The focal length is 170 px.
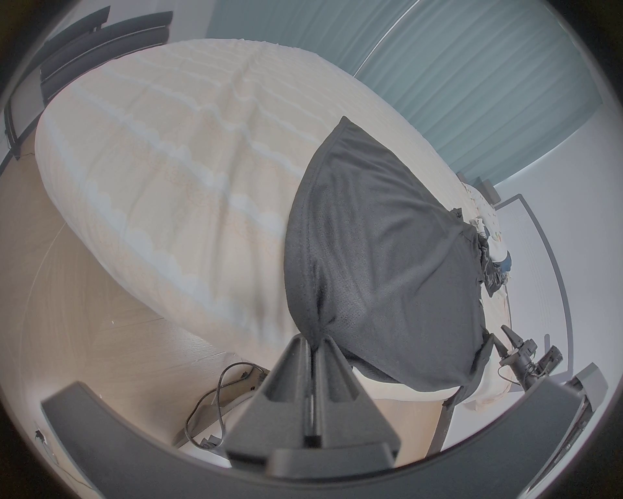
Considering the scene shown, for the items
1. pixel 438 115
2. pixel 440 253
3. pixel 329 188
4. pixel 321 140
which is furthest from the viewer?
pixel 438 115

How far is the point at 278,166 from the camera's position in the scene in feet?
0.54

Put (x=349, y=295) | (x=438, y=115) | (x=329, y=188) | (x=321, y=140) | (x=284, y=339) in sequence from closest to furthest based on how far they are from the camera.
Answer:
1. (x=284, y=339)
2. (x=349, y=295)
3. (x=329, y=188)
4. (x=321, y=140)
5. (x=438, y=115)

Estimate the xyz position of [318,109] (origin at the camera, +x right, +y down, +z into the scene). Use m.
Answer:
(0.015, -0.267, 0.264)

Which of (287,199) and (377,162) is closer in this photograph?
(287,199)

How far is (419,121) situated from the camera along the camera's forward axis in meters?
1.07

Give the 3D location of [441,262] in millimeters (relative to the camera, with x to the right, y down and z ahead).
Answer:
(224, 21, 244)

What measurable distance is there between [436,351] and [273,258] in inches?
9.46

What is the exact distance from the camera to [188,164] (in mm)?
116

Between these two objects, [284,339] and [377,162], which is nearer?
[284,339]

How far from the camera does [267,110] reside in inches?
7.59

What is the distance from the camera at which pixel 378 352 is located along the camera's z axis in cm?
13.3

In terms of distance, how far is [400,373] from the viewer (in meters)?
0.14

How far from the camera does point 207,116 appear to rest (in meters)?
0.14

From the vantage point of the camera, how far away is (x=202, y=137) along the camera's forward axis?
0.13m

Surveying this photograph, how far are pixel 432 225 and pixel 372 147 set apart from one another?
19.0cm

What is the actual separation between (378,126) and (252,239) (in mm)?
510

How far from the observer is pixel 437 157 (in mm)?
848

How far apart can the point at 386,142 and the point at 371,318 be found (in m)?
0.43

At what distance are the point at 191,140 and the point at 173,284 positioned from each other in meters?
0.13

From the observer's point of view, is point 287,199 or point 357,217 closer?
point 287,199

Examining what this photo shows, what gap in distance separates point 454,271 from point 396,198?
19.2cm

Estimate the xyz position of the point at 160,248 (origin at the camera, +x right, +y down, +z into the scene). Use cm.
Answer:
(-10.4, -0.1, 9.2)
